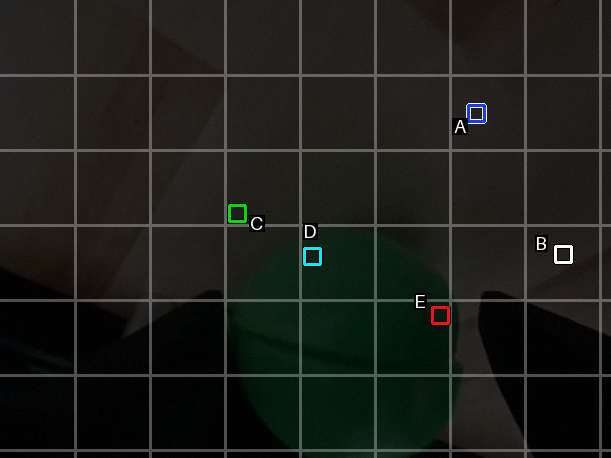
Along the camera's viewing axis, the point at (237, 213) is eleven centimetres out.
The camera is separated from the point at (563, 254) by eleven centimetres.
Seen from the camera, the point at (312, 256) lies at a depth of nine centimetres.
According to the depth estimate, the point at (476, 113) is nine centimetres from the camera.
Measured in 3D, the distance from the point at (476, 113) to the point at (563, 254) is five centimetres.
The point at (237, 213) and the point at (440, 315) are six centimetres apart.
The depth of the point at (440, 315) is nine centimetres.
